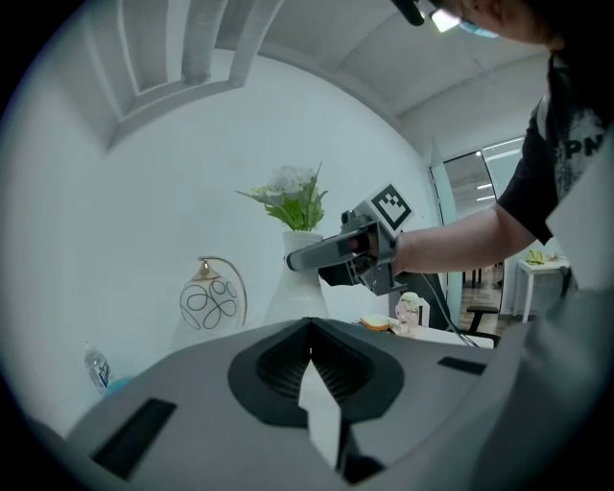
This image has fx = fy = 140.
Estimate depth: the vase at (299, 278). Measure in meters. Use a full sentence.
In this image, the depth of the vase at (299, 278) is roughly 0.180 m.

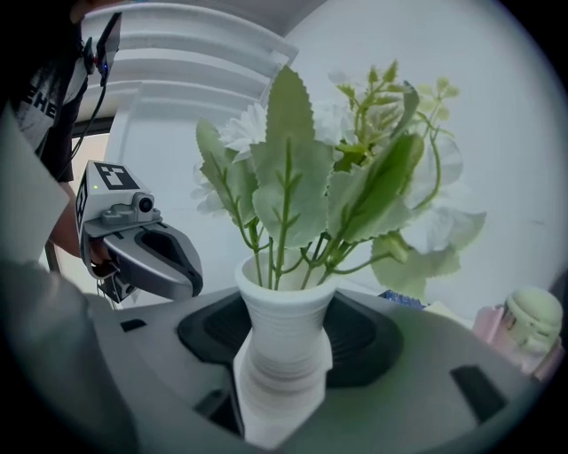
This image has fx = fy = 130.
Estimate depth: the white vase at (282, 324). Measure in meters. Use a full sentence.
In this image, the depth of the white vase at (282, 324) is roughly 0.067 m.

